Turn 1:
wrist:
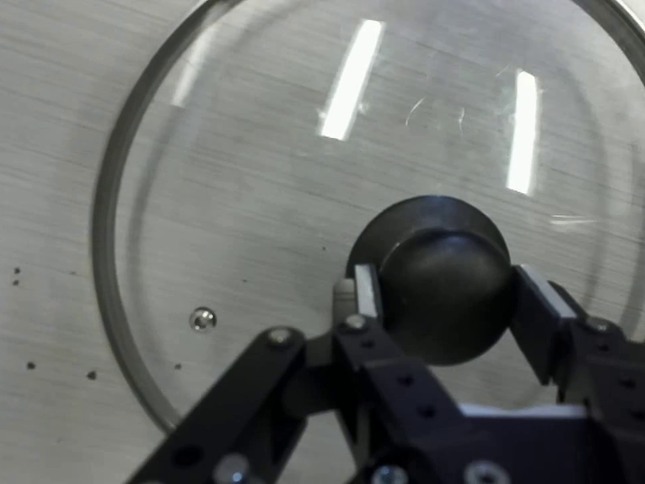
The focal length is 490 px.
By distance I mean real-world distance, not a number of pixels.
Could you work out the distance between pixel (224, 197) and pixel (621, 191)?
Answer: about 188 mm
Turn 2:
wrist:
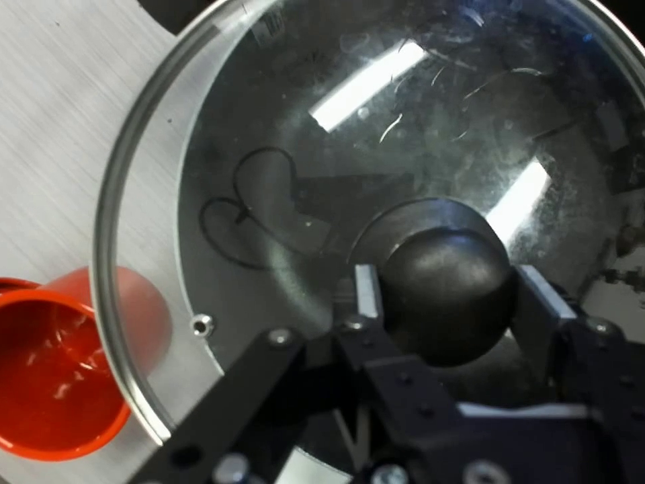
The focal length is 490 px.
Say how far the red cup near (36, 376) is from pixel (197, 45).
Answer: about 242 mm
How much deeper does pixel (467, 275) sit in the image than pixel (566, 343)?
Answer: about 31 mm
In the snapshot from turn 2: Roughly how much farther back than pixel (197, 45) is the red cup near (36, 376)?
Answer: about 129 mm
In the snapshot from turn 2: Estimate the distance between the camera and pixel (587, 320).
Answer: about 126 mm
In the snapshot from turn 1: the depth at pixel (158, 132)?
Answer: about 224 mm
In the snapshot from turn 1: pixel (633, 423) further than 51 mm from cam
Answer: yes
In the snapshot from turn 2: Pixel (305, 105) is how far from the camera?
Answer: about 196 mm
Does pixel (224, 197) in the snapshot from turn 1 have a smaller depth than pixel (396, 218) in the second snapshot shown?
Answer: no
